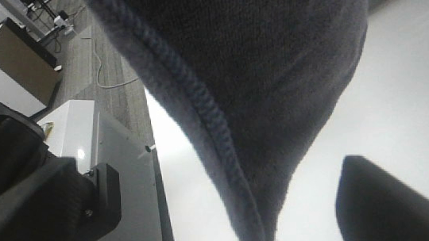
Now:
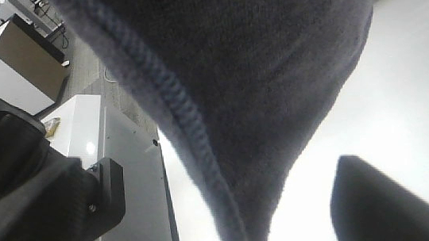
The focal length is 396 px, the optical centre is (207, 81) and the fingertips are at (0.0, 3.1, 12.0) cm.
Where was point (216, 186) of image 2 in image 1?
[238, 183]
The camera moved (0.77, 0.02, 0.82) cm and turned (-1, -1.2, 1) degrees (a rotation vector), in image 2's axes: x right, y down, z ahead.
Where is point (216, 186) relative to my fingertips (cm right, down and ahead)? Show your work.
Match in image 1: (238, 183)
Lens distortion: small
Without the rotation = (238, 183) rotated by (1, 1.2, -1) degrees = (248, 175)
Parallax in x = 248 - 216 = 32 px
Pixels from centre = 248 - 207 = 41 px
Depth = (focal length × move right - pixels from centre × move ahead) / parallax = (396 × 0.77 - 41 × 0.82) / 32 = (304.92 - 33.62) / 32 = 271.3 / 32 = 8.5 cm
Right of the camera = (x - centre x) × depth / focal length = (216 - 207) × 8.5 / 396 = 0.2 cm
Down from the camera = (y - centre y) × depth / focal length = (186 - 81) × 8.5 / 396 = 2.3 cm
From the fingertips = (right, down, depth) - fingertips = (0.2, 2.3, 8.5) - (0.0, 3.1, 12.0) = (0.2, -0.8, -3.5) cm
Between the fingers? no
